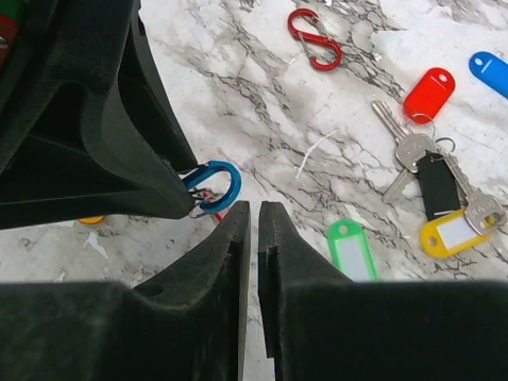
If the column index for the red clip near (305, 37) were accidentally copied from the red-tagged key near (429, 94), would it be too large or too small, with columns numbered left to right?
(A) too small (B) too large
B
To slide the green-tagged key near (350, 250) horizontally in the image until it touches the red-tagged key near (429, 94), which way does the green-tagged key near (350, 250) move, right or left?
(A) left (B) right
B
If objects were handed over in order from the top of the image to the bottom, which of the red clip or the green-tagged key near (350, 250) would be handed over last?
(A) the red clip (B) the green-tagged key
B
